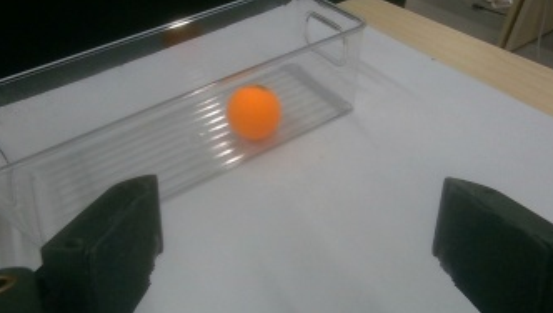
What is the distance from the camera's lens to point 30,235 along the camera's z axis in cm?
21.1

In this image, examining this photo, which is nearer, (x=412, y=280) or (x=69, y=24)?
(x=412, y=280)

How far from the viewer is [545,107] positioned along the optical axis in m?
0.316

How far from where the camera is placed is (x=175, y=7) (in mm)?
940

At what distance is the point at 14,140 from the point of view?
254 mm

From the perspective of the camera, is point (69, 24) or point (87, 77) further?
point (69, 24)

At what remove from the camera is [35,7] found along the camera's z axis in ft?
2.538

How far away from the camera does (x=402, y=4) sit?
1314 millimetres

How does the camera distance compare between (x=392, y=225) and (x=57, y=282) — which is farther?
(x=392, y=225)

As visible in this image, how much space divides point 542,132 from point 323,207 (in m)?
0.175

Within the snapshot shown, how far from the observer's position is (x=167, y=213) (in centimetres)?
23.9

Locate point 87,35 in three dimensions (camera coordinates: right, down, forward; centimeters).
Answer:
(-46.0, -29.3, 87.0)

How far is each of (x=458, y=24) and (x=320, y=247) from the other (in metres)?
1.884

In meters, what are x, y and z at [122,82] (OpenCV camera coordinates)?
(-0.119, -0.057, 0.278)

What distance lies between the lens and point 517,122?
0.920 ft

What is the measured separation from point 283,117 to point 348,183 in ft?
0.216

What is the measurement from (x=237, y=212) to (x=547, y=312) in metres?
0.186

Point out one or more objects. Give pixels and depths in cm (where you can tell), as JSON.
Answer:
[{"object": "clear bin", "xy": [37, 112]}, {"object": "orange ball", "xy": [254, 114], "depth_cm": 24.6}]
